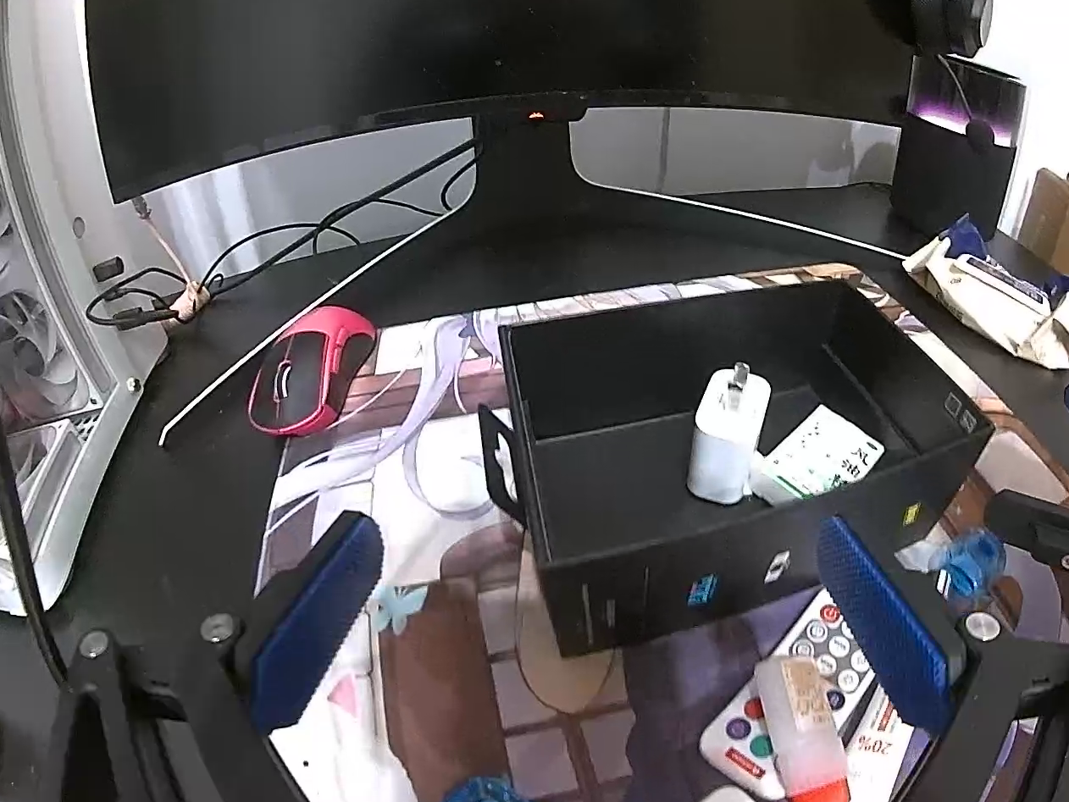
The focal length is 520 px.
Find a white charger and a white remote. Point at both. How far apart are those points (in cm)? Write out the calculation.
White charger: at (727, 436), depth ≈ 19.9 cm
White remote: at (738, 735), depth ≈ 13.8 cm
Gap across the image ≈ 9.6 cm
Depth gap = 19.9 - 13.8 = 6.1 cm
Total distance = √(gap across the image² + depth gap²) = √(9.6² + 6.1²) = 11.4 cm
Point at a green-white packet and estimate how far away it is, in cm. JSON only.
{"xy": [820, 457], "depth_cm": 21.6}
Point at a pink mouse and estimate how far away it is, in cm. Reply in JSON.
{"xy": [307, 373], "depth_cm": 25.9}
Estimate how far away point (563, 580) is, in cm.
13.2
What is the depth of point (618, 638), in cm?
16.7
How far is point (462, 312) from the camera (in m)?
0.358
